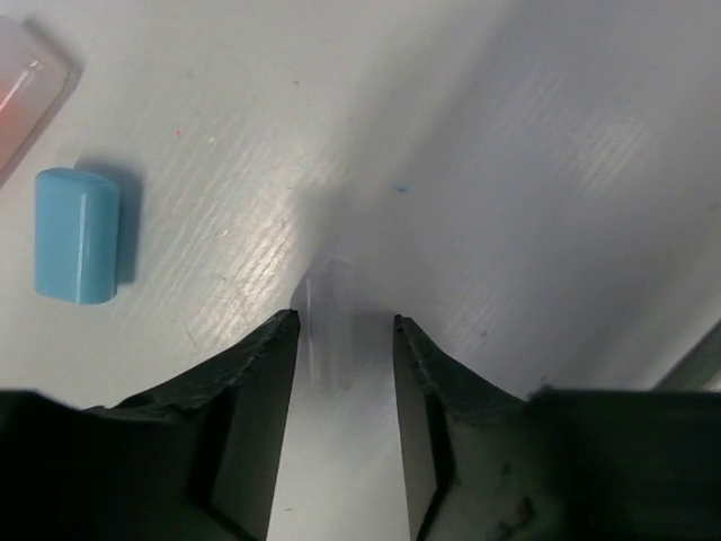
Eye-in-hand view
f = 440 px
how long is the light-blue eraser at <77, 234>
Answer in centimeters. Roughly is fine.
~4 cm
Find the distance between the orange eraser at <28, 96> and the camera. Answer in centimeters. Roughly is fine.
~13 cm
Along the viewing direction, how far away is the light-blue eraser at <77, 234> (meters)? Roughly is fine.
~0.13 m
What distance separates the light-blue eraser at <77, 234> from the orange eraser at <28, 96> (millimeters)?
~44 mm
